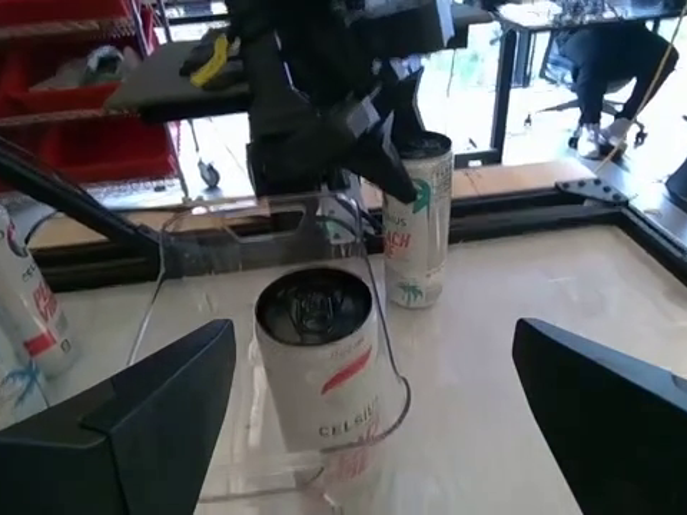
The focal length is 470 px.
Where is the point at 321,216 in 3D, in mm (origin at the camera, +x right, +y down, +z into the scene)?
(-23, -43, 489)

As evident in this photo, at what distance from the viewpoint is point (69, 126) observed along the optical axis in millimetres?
2110

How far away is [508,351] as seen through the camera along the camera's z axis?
390 mm

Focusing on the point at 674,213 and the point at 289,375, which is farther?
the point at 674,213

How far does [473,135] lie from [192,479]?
10.016 ft

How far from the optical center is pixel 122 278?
50.2cm

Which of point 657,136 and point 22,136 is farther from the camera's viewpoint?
point 657,136

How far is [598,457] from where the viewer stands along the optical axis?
0.078 meters

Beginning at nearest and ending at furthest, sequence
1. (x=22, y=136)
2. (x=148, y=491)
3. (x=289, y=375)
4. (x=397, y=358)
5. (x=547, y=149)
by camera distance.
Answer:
(x=148, y=491) < (x=289, y=375) < (x=397, y=358) < (x=22, y=136) < (x=547, y=149)

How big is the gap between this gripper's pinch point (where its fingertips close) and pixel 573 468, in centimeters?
4.6

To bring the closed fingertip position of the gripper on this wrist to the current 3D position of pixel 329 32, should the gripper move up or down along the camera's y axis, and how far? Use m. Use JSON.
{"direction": "up", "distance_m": 0.162}

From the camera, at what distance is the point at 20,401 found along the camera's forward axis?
339mm

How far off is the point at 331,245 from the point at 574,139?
2.772 metres

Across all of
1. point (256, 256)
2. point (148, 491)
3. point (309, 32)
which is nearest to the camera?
point (148, 491)

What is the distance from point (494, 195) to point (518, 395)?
1.022 ft

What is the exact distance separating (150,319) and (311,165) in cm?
25.8

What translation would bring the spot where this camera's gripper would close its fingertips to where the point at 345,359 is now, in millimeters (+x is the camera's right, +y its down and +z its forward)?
(-8, 25, 91)

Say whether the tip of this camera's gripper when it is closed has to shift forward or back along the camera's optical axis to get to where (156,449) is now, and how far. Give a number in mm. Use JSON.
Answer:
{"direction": "back", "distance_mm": 40}

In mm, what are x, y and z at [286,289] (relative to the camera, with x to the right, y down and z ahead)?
(-27, 15, 220)

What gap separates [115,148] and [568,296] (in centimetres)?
215.8

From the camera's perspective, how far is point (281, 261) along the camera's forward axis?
0.510 metres

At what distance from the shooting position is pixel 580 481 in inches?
3.28

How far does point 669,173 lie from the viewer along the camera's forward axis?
2.421m

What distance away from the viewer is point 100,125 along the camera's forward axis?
2.112 meters

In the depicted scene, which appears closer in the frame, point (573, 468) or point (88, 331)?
point (573, 468)

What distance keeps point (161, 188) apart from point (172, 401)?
7.618ft

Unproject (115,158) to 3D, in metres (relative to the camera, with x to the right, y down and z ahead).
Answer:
(-1.046, -0.456, 2.105)
